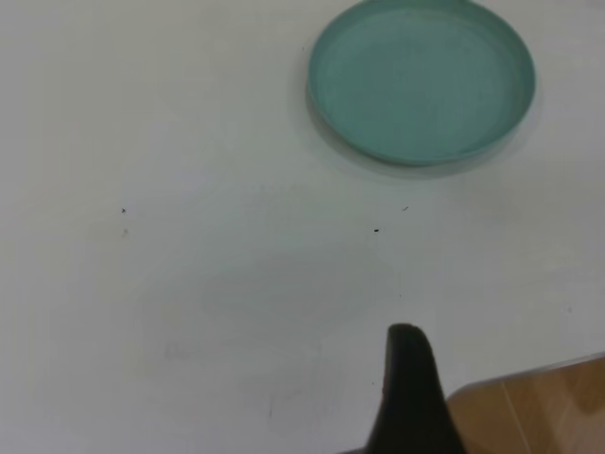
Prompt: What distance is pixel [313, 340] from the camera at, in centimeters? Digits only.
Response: 43.3

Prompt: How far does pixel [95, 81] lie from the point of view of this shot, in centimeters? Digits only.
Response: 55.5

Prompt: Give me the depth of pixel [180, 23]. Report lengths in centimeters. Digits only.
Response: 58.5

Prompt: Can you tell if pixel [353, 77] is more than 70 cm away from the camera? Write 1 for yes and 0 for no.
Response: 0

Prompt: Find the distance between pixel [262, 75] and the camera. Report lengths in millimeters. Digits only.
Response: 551

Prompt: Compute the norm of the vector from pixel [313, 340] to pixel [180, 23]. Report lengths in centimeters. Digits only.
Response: 35.4

